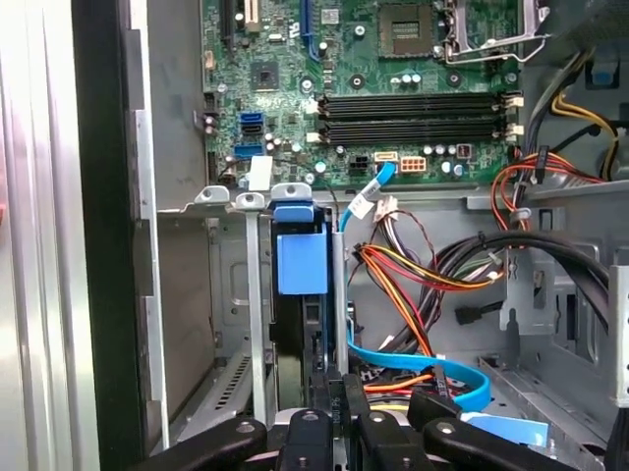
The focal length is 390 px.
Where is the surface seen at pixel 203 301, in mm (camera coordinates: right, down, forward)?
(-85, 47, 300)

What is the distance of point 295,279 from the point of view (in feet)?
0.552

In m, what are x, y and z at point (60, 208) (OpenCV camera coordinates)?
(-0.218, -0.028, 0.331)

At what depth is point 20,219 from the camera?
1.087 ft

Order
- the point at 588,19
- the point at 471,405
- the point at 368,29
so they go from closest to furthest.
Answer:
the point at 471,405
the point at 588,19
the point at 368,29

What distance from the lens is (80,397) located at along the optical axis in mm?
338

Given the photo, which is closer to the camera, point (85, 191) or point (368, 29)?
point (85, 191)

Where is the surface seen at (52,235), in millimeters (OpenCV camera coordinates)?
(-226, -4, 332)

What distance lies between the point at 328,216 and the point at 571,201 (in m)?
0.167

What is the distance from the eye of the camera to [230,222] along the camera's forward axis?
1.054ft

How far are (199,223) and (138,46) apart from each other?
155mm

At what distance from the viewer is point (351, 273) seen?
0.320 metres

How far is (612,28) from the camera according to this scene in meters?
0.252

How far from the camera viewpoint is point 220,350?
0.327m

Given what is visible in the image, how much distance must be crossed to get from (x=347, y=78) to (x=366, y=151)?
5.8 cm

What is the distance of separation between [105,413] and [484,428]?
14.4cm

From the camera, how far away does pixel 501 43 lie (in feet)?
0.913

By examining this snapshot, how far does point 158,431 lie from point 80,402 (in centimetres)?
23.2

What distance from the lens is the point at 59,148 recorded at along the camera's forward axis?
328 mm

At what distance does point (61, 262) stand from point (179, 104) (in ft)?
0.603

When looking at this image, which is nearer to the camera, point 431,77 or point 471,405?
point 471,405

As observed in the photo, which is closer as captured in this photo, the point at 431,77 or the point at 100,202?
the point at 100,202

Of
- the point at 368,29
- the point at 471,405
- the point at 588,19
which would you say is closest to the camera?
the point at 471,405
